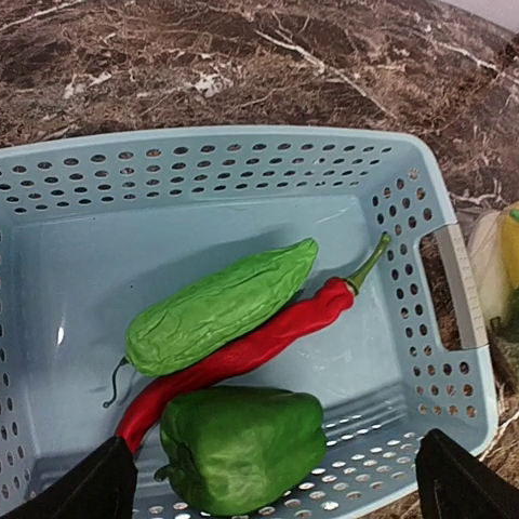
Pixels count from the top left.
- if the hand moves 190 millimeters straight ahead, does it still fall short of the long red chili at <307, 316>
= nope
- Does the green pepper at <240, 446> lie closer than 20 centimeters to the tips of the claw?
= yep
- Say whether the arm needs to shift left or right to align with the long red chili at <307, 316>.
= right
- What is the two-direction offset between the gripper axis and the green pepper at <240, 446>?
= left 16 millimeters and down 56 millimeters
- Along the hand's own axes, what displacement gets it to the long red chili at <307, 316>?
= right 22 millimeters, down 44 millimeters and forward 142 millimeters
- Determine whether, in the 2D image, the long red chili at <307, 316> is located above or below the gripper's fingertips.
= above
